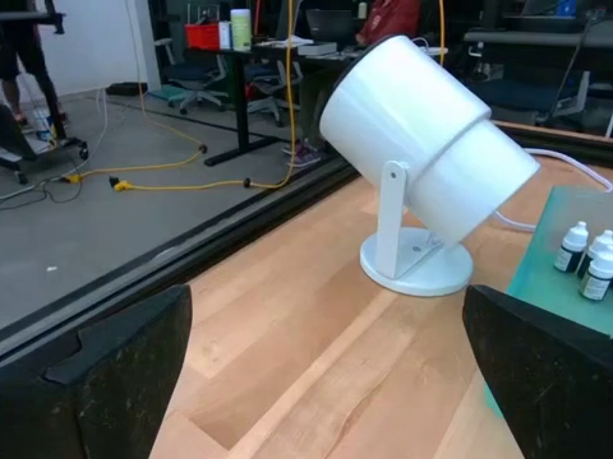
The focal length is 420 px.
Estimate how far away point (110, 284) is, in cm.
35.5
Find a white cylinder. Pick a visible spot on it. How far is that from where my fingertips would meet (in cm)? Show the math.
Where the fingertips would meet: at (331, 306), depth ≈ 11.0 cm
White cylinder: at (401, 115), depth ≈ 30.2 cm
Ahead = object depth − fingertip depth = 30.2 − 11.0 = 19.2 cm
Right of the fingertips ≈ 6.9 cm
Down from the fingertips ≈ -10.6 cm
Total distance = √(ahead² + right² + down²) = √(19.2² + 6.9² + (-10.6)²) = 23.0 cm
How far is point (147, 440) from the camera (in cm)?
8.3
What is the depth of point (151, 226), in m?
2.158
